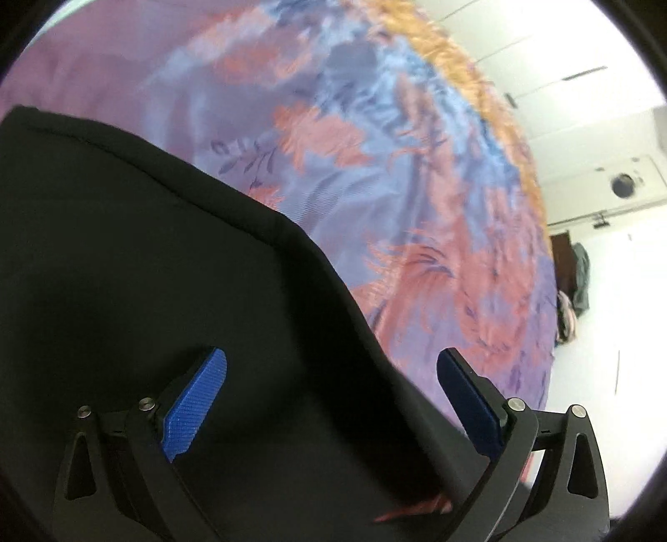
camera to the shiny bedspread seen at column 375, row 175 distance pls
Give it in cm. ~19.3 cm
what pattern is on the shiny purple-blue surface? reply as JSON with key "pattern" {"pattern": "floral"}
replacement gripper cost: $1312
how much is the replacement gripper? $1312
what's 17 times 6 102
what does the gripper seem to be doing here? It seems to be handling or folding a black cloth laid on a bed.
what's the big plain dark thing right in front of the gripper Black fabric
